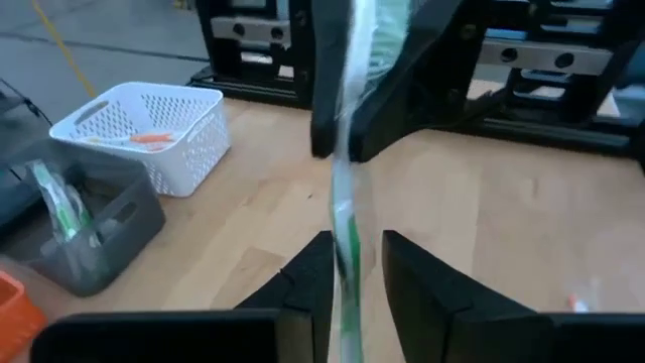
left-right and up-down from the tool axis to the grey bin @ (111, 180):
298 mm to the left and 88 mm down
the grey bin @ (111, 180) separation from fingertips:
441 mm
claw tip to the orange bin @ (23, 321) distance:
358 mm
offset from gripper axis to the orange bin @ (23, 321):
287 mm to the left and 163 mm down
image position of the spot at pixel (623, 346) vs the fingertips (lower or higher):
lower
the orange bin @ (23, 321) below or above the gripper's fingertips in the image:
below
